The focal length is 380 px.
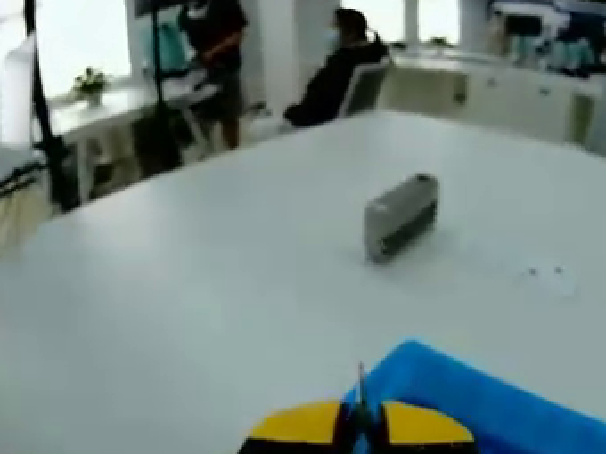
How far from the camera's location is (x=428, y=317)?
0.325m

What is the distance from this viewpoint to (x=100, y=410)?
258 mm

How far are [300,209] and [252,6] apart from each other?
168.96 inches

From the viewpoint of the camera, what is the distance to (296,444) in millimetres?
78

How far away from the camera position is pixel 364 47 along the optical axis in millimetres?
1532

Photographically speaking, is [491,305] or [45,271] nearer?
[491,305]

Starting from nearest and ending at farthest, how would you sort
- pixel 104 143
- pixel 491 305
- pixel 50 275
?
pixel 491 305 < pixel 50 275 < pixel 104 143

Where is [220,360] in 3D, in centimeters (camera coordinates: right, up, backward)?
(-7.4, -11.5, -30.7)

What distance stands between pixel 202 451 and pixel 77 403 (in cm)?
13.2

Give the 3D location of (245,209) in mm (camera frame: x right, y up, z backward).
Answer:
(-88, 26, -564)

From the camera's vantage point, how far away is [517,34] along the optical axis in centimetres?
361.2

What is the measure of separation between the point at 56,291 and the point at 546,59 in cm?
504.6

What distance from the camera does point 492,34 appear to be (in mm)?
3807

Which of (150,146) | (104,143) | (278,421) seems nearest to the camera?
(278,421)

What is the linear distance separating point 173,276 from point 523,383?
37.5 cm

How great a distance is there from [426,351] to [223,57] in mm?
2377

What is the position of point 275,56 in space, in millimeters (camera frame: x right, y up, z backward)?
(-339, 1812, -3729)

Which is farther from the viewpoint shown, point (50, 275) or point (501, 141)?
point (501, 141)

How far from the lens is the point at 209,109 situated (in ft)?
7.346

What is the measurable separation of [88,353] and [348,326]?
0.260 m

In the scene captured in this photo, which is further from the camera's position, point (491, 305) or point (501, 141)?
point (501, 141)

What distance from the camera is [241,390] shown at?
10.91 inches

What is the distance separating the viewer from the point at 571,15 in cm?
327.6
